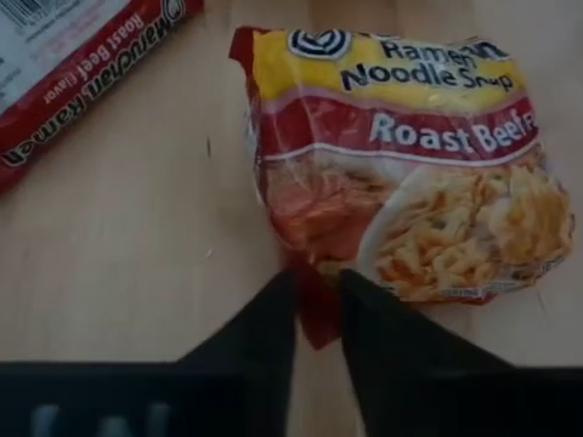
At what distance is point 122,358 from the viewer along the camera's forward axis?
125 mm

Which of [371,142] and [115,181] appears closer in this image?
[371,142]

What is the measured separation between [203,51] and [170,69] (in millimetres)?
20

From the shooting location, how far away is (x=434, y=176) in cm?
11.1

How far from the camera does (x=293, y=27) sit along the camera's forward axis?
20.6 centimetres

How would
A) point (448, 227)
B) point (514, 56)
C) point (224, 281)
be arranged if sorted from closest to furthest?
point (448, 227)
point (224, 281)
point (514, 56)

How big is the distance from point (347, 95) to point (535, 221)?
68 millimetres

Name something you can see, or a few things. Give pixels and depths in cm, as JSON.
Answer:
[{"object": "Roast Beef packet", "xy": [405, 170], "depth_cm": 11.0}]

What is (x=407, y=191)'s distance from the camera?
0.109 metres

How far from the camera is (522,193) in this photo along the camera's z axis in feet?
0.387

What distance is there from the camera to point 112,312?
0.131 metres

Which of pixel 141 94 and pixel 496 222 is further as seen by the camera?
pixel 141 94

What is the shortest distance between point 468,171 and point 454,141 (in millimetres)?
10

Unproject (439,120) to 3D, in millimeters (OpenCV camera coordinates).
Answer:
(44, -29, 119)

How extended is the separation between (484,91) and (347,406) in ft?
0.365

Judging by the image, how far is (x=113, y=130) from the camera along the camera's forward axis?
0.163 m

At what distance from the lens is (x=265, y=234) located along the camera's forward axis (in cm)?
15.1

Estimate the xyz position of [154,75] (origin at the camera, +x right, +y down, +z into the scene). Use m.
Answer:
(-0.063, -0.065, 0.179)
